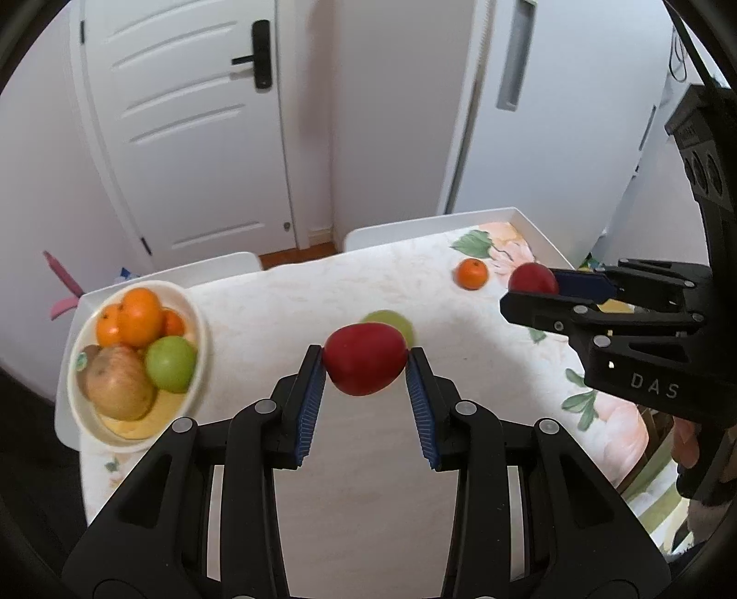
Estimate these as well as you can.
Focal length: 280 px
> Find the depth of the green apple located at (171, 363).
18.8 centimeters.
> For this image, determine the depth of the red apple located at (364, 358).
10.3 centimeters.
> Could you check which is nearer to the camera, point (318, 377) or point (174, 320)?
Point (318, 377).
> So how far away from us is the cream bowl located at (198, 323) in this picture?
23.3 centimeters.
